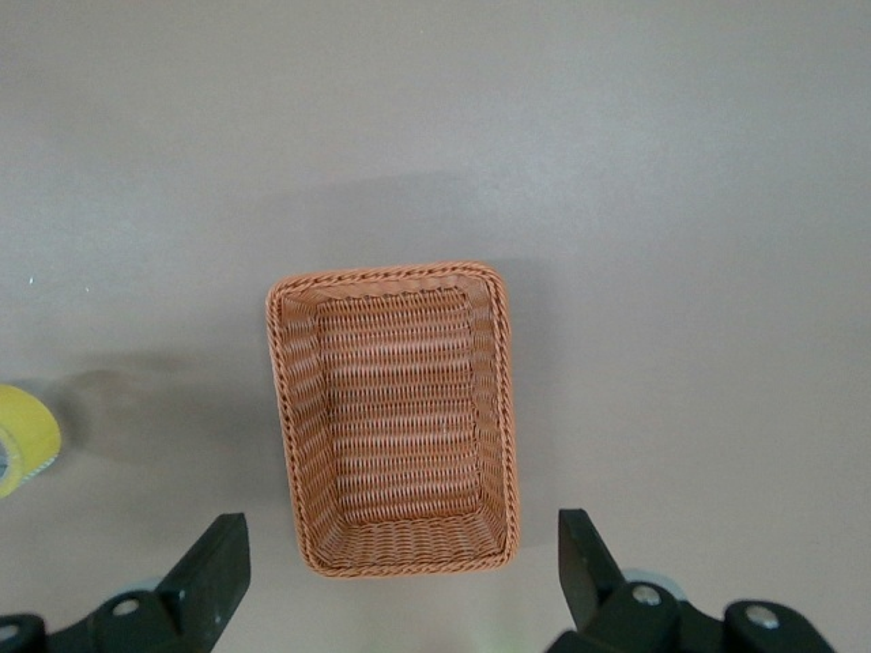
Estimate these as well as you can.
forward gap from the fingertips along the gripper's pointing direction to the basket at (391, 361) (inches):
17.2
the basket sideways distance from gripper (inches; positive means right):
-1.5
